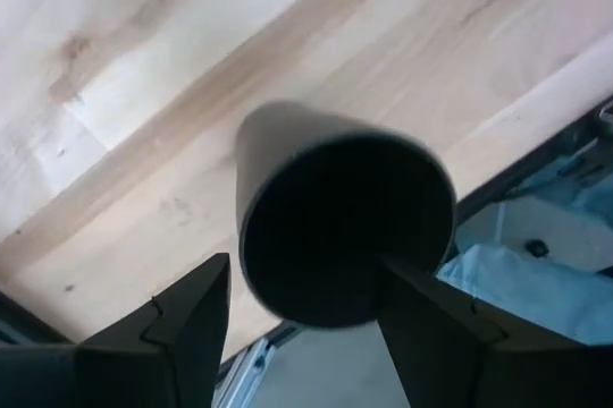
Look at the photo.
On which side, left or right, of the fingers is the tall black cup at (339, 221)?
right
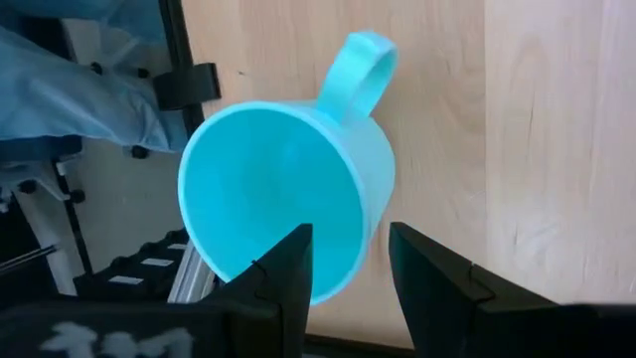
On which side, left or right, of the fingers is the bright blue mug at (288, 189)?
left
